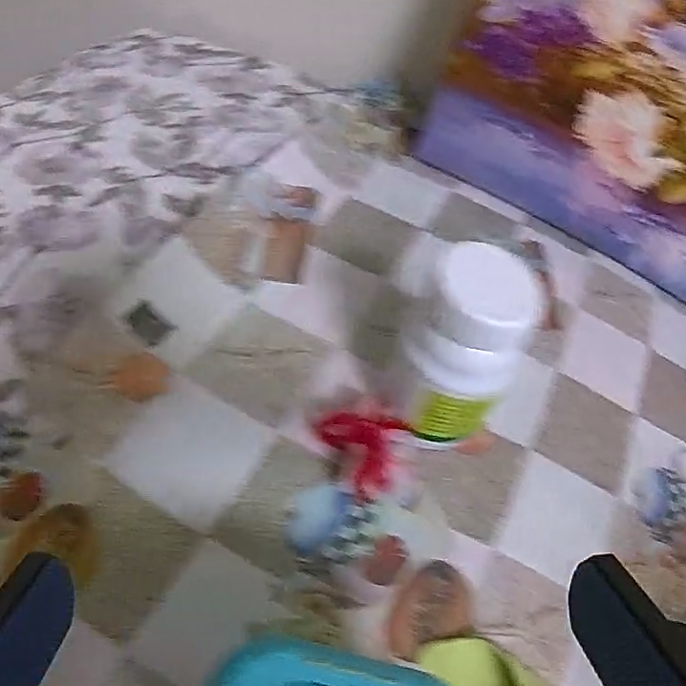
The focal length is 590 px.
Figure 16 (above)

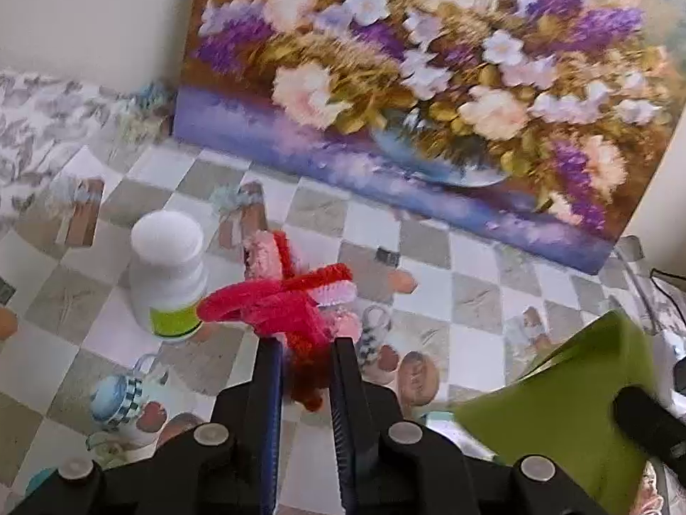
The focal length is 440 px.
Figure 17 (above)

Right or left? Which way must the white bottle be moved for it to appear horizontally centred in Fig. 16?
left
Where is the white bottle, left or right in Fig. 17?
left
